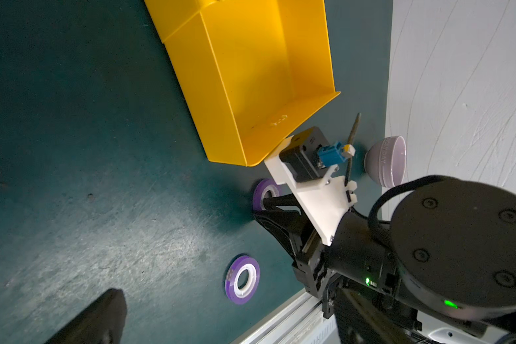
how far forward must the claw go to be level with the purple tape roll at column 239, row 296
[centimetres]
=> 11.9
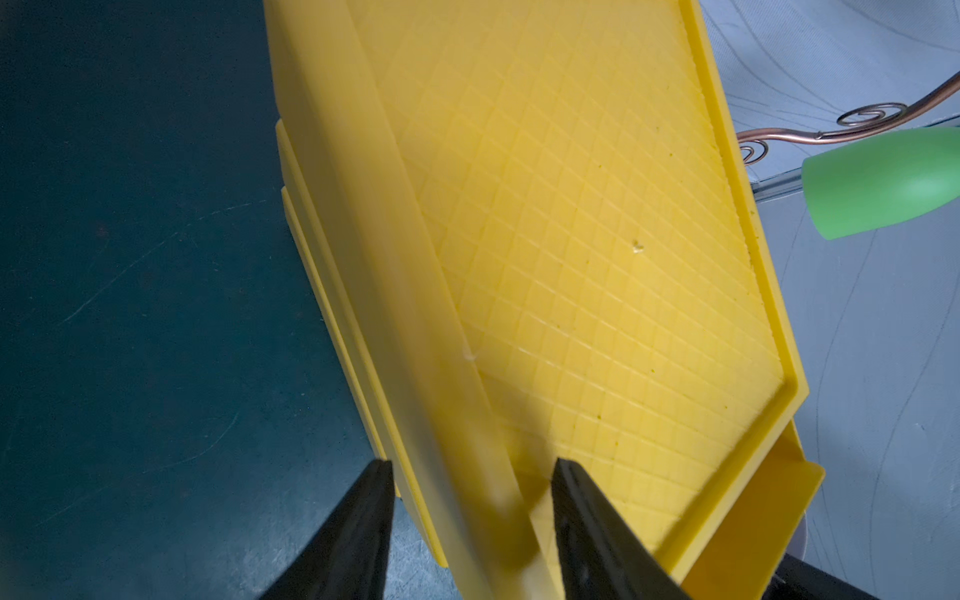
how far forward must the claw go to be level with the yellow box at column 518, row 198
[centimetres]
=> 3.6
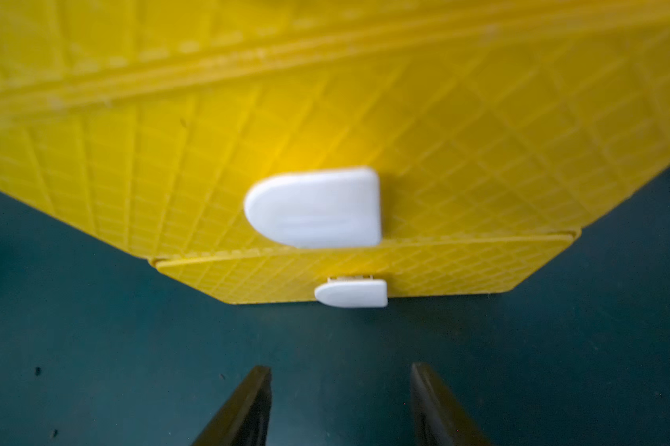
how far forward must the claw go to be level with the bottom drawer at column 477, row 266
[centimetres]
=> 4.3
